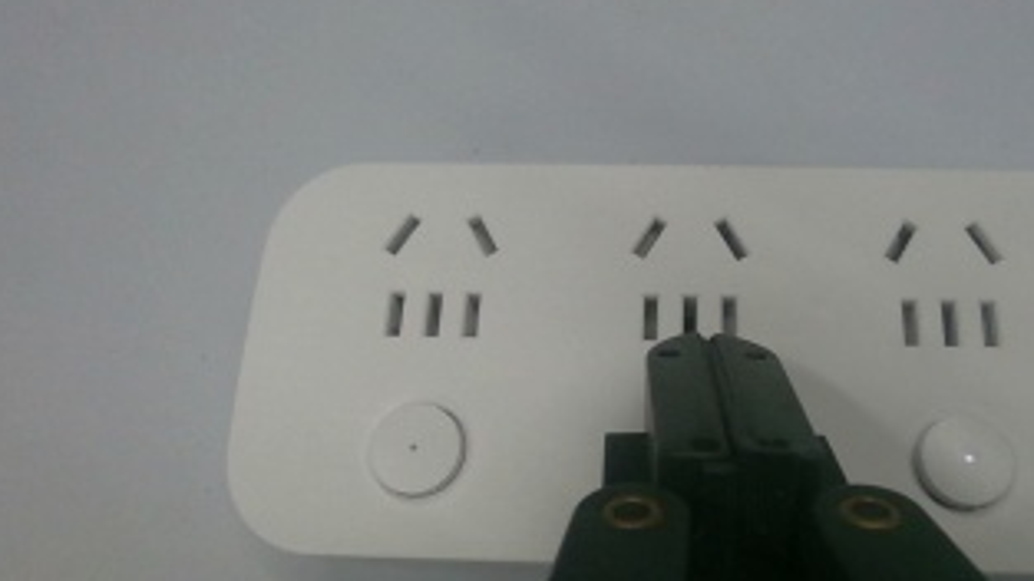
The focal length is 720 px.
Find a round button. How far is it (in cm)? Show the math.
Position in the image: (414, 447)
Endpoints: (368, 450), (464, 450)
Size in pixels = 464 - 368 = 96 px
True size ~ 1.5 cm
Depth = focal length * true size / size in pixels = 720 * 1.5 / 96 = 11.2 cm
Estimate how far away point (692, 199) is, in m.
0.12
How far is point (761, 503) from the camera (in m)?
0.07
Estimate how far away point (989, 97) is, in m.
0.16
